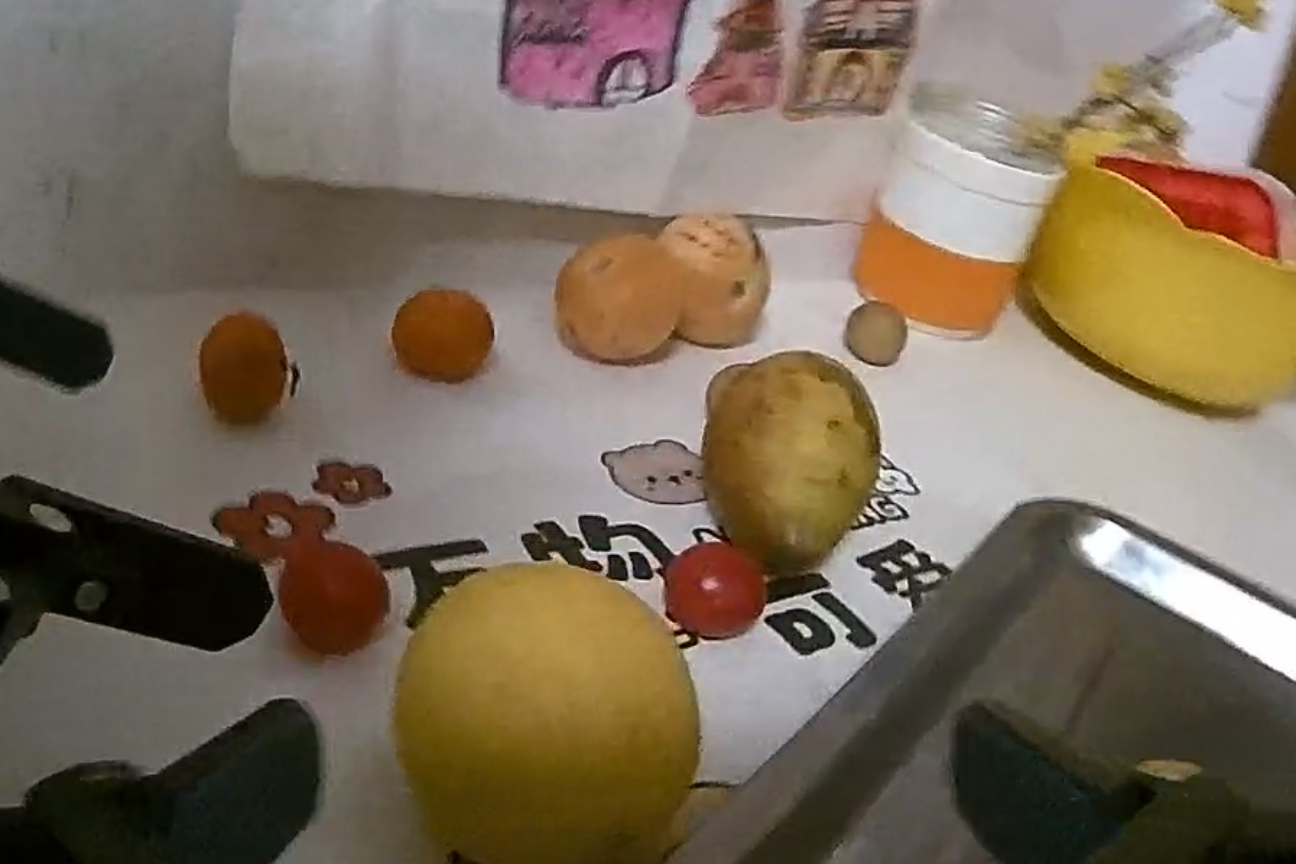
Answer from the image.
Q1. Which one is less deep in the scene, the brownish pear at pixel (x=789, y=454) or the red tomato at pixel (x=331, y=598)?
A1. red tomato

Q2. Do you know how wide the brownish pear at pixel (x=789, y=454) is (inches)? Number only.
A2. 2.0

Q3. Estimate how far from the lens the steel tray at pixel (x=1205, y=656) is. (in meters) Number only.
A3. 0.318

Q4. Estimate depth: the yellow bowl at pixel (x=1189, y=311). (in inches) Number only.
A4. 18.4

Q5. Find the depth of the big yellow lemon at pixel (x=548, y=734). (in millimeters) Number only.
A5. 175

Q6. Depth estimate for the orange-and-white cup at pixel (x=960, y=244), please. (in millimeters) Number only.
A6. 479

